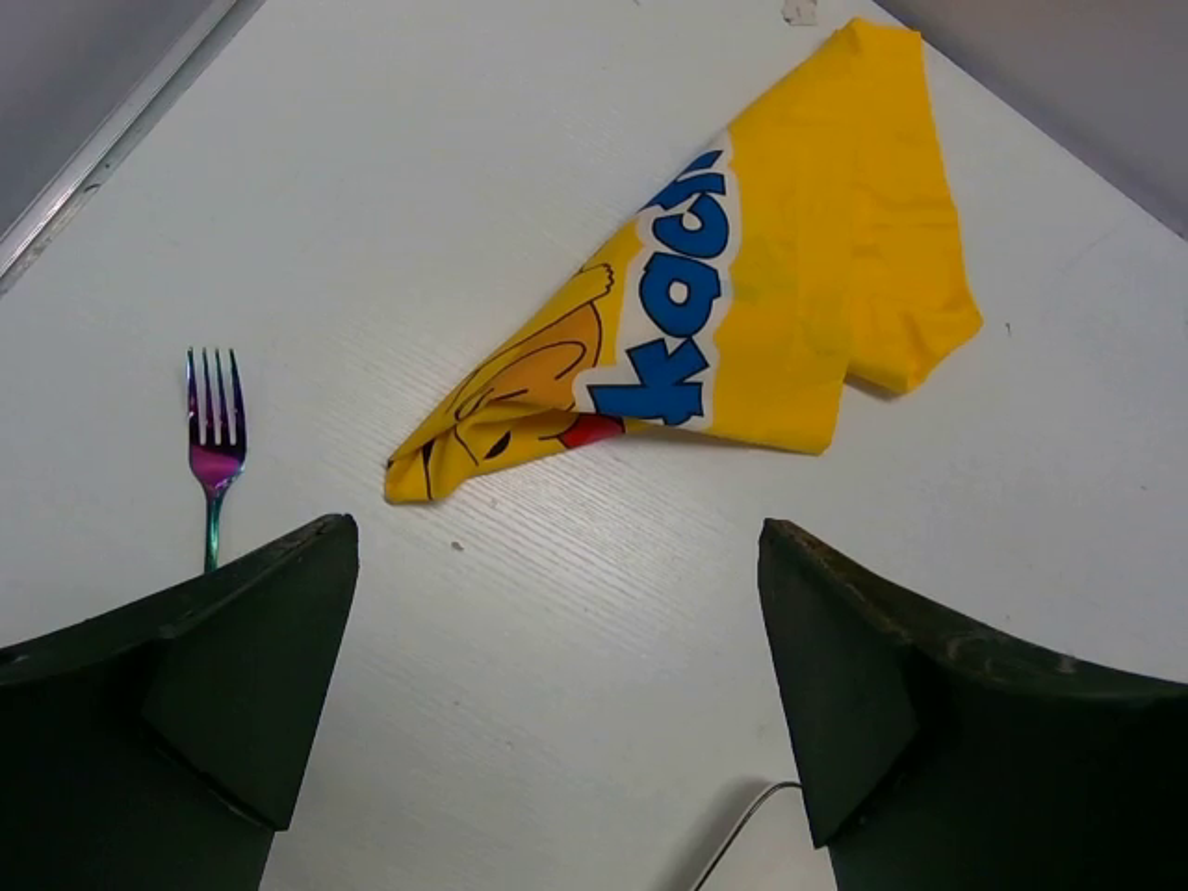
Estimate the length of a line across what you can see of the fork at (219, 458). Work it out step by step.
True size ≈ 2.5 cm
Opposite edges: (190, 460), (244, 458)
Apparent size = sqrt((244 - 190)^2 + (460 - 458)^2) = 54 px
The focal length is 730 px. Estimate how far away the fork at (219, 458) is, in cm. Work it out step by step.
Distance = focal length * true size / apparent size = 730 * 2.5 / 54 = 33.8 cm
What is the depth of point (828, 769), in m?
0.106
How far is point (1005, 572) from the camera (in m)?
0.468
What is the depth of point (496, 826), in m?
0.364
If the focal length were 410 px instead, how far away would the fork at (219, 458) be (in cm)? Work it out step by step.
Distance = focal length * true size / apparent size = 410 * 2.5 / 54 = 19.0 cm
